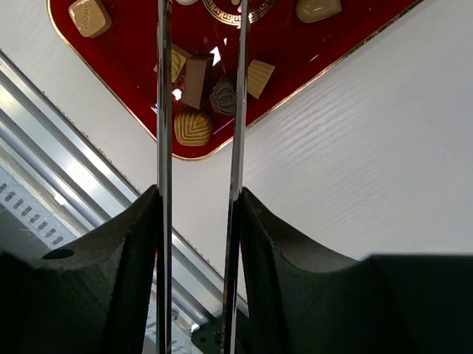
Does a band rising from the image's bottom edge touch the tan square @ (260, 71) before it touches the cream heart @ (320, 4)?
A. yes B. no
A

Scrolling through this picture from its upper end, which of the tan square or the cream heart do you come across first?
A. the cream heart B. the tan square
A

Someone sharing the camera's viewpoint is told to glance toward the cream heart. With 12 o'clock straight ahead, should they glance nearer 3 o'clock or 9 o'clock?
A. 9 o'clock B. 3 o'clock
B

